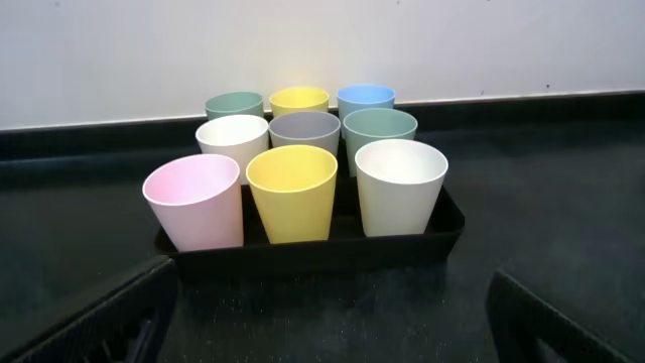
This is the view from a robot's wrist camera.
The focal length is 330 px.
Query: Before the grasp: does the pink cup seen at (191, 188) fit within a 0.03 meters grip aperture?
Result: No
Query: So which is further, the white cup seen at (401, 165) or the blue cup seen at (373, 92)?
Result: blue cup
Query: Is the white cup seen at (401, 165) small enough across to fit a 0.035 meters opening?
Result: No
